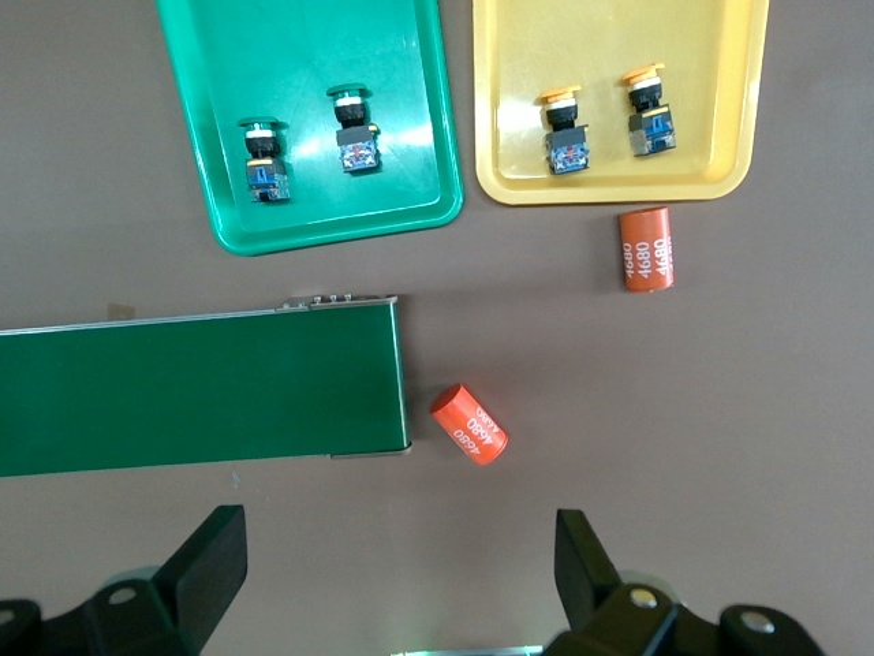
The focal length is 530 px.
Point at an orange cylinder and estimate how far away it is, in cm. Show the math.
Position in the image: (645, 228)
Edge pixels: (643, 209), (651, 291)
Apparent size = sqrt((651 - 643)^2 + (291 - 209)^2) = 82 px
Physical size ≈ 8.1 cm
Depth = focal length * physical size / apparent size = 530 * 8.1 / 82 = 52.4 cm
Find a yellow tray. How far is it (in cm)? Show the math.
Position in the image: (538, 47)
Edge pixels: (475, 102), (757, 102)
Apparent size = 757 - 475 = 282 px
Physical size ≈ 27.0 cm
Depth = focal length * physical size / apparent size = 530 * 27.0 / 282 = 50.7 cm
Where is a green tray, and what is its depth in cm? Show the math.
Position in the image: (250, 58)
Edge pixels: (189, 130), (448, 94)
Apparent size = sqrt((448 - 189)^2 + (130 - 94)^2) = 261 px
Physical size ≈ 25.1 cm
Depth = focal length * physical size / apparent size = 530 * 25.1 / 261 = 51.0 cm
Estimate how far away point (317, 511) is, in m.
0.629
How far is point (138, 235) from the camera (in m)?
0.551
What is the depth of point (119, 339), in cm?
50.2
